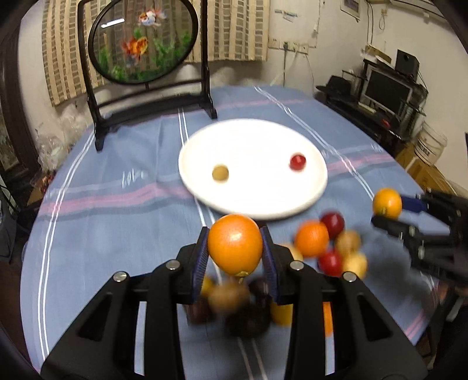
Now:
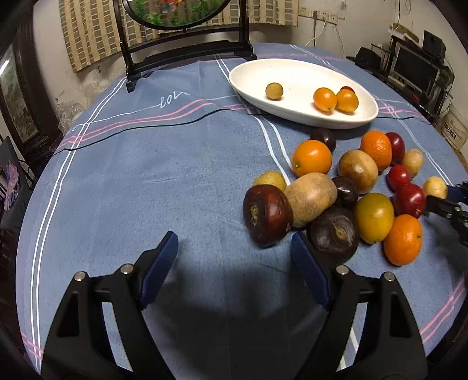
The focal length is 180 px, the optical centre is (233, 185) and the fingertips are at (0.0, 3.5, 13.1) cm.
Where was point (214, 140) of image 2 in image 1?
[164, 234]
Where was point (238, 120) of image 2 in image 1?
[183, 212]
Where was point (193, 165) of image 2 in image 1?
[147, 258]
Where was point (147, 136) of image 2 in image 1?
[112, 221]
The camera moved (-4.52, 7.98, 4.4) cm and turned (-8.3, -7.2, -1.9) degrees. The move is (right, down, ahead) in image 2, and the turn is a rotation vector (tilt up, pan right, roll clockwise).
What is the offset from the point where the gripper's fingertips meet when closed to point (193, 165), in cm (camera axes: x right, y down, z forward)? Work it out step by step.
Match in image 1: (147, 258)
Lens distortion: too large to triangulate
Depth ≈ 17.7 cm
Right of the camera = (x − centre x) × depth ÷ focal length = (193 − 233) × 17.7 ÷ 180 = -3.9 cm
Down from the camera = (y − centre y) × depth ÷ focal length = (165 − 185) × 17.7 ÷ 180 = -2.0 cm
From the fingertips = (right, down, depth) − fingertips = (-3.9, -2.0, 17.7) − (0.0, 3.5, 13.1) = (-3.9, -5.5, 4.6) cm
Between the fingers? no
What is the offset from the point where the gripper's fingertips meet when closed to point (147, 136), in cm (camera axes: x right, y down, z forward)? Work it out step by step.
Match in image 1: (112, 221)
Lens distortion: too large to triangulate
Depth ≈ 21.2 cm
Right of the camera ≈ -11.4 cm
Down from the camera ≈ -6.5 cm
From the fingertips = (right, down, depth) − fingertips = (-11.4, -6.5, 21.2) − (0.0, 3.5, 13.1) = (-11.4, -10.0, 8.1) cm
Between the fingers? no
